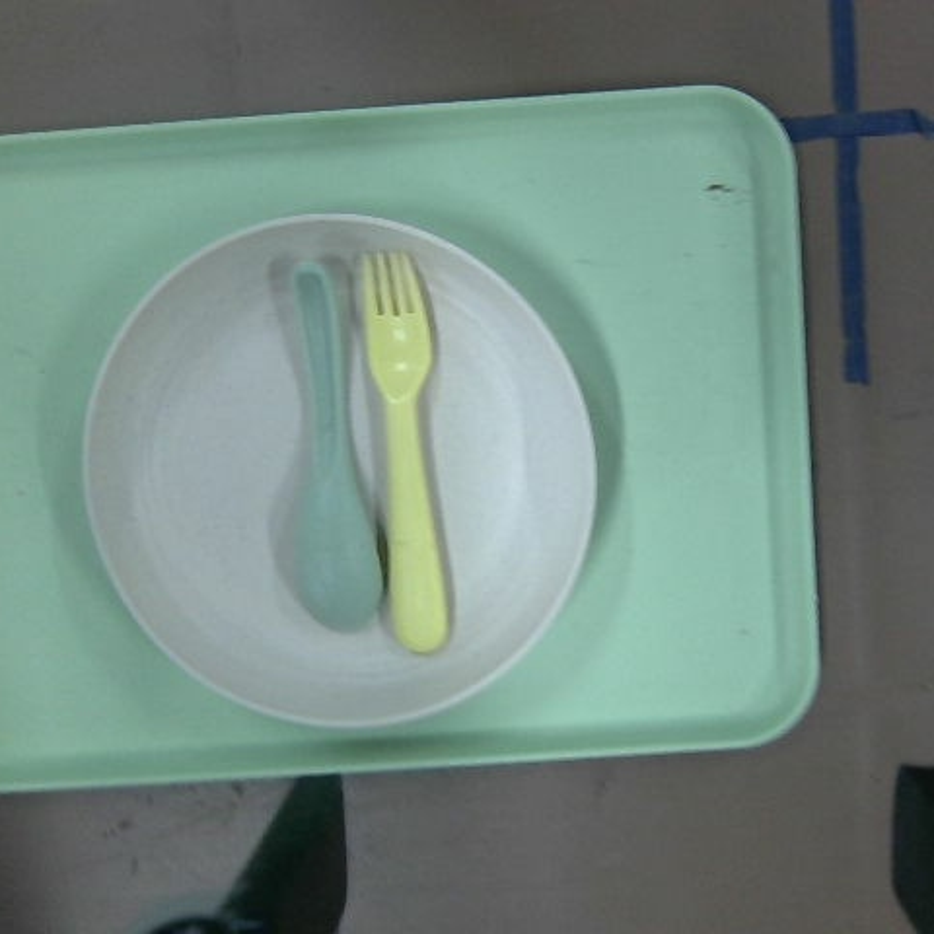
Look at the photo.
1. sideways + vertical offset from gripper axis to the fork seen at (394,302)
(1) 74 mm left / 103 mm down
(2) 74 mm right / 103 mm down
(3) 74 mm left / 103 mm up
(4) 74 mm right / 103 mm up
3
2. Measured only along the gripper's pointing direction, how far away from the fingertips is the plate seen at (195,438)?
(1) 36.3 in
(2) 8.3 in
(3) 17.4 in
2
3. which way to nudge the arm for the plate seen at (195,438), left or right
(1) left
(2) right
1
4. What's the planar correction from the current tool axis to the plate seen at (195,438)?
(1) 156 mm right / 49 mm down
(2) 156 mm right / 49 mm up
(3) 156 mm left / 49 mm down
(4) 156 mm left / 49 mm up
4
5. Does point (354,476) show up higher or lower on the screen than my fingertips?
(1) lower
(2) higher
2
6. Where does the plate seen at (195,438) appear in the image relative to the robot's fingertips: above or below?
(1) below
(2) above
2
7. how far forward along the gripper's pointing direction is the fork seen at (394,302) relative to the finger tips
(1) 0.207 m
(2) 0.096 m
1
